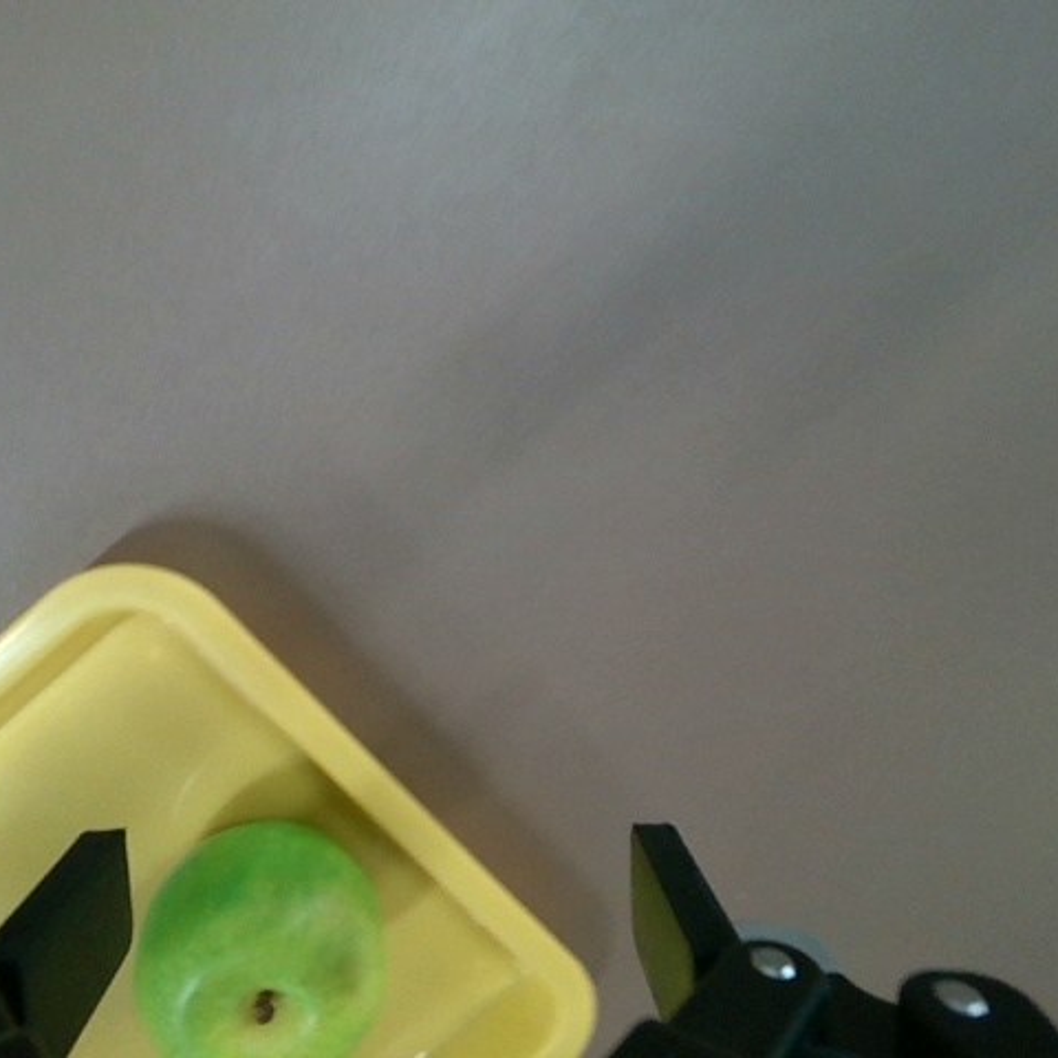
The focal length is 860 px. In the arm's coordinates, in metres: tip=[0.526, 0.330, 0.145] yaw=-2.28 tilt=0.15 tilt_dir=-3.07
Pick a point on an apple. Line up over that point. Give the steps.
Apple: pixel (263, 944)
Where the gripper would land: (360, 611)
Gap right in the picture ≈ -0.033 m
Gap up in the picture ≈ -0.080 m
Picture right, in the arm's axes = (cos(yaw), sin(yaw)) = (cos(-2.28), sin(-2.28)) = (-0.651, -0.759)
Picture up, in the arm's axes = (-sin(yaw), cos(yaw)) = (0.759, -0.651)
Move = gap right × picture right + gap up × picture up = -0.033 × (-0.651, -0.759) + (-0.080) × (0.759, -0.651) = (-0.039, 0.077) m
Goal = tip + move = (0.526, 0.330) + (-0.039, 0.077) = (0.487, 0.407) m
Length of the move = √((-0.039)² + 0.077²) = 0.086 m
Lined up to begin with (within 0.02 m)? 0.086 ≥ 0.02, so no
